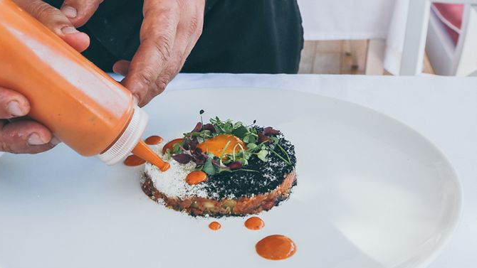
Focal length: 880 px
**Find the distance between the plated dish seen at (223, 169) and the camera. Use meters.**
The camera is 0.579 m from the plated dish seen at (223, 169).

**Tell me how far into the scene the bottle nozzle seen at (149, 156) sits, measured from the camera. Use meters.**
That's 0.583 m.

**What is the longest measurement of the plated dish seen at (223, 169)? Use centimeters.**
10.3 cm.

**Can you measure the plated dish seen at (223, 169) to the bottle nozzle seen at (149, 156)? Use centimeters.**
Around 4.9 cm.

